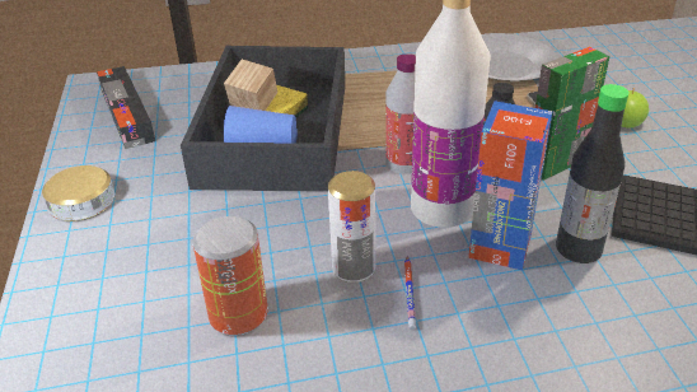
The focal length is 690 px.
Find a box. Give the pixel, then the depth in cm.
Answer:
[508,183], 76.9 cm

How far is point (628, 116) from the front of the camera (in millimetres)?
1048

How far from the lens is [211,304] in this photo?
0.753 m

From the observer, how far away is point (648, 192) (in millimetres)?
923

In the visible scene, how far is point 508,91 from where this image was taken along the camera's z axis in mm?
952

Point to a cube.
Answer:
(251, 85)

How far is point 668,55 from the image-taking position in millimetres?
1278

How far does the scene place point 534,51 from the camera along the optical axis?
1.271 metres

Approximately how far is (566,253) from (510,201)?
0.128m

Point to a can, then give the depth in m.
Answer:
(78,192), 0.931 m

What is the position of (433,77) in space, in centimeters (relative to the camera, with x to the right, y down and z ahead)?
(9.7, -13.7, 77.6)

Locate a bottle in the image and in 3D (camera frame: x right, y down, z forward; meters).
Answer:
[448, 113], at (0.118, -0.097, 0.797)

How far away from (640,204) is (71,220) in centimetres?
75.7

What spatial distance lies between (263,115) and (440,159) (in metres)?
0.285

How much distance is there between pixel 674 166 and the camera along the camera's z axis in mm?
998

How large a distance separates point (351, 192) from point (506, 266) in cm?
23.1

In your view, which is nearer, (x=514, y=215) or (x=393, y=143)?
(x=514, y=215)

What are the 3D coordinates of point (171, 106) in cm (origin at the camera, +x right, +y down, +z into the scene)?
(-29.4, -15.1, 116.6)

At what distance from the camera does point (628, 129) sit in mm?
1079
